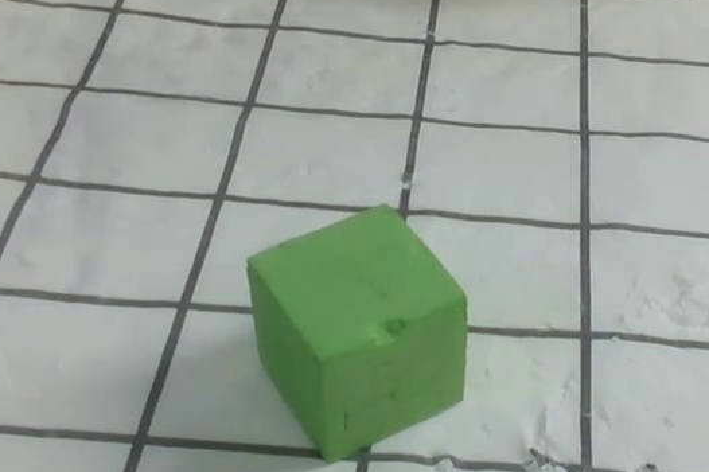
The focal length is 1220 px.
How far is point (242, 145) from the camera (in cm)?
33.5
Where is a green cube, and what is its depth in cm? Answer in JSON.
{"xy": [358, 326], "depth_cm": 24.1}
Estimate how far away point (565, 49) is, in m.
0.38
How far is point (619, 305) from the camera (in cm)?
29.7
